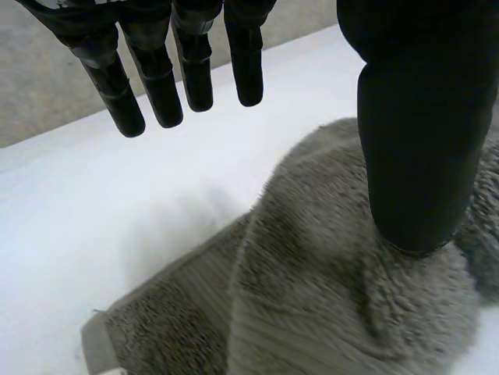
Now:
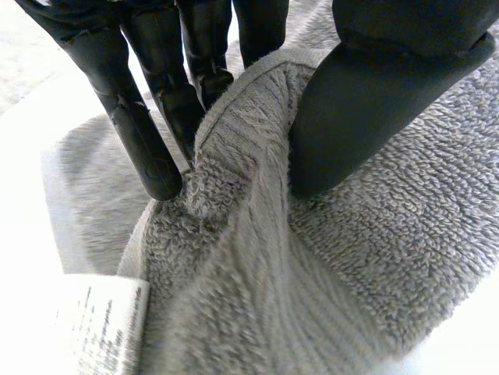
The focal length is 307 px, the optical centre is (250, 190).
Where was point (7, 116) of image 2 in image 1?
[66, 126]
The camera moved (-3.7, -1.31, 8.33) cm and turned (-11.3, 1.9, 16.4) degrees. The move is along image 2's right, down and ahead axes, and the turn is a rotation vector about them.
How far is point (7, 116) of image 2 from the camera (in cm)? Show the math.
Same point in image 1: (66, 126)
Lens distortion: small
With the camera's turn undone = (66, 126) rotated by (11.3, -1.9, -16.4) degrees = (23, 120)
Shift in x = 23 - 7 = 16 px
Pixels from centre = 23 - 250 = -227 px
Depth = (focal length · move right - pixels from centre · move ahead) / shift = (307 · (-3.7) - (-227) · 8.33) / 16 = (-1135.9 - (-1890.91)) / 16 = 755.01 / 16 = 47.2 cm
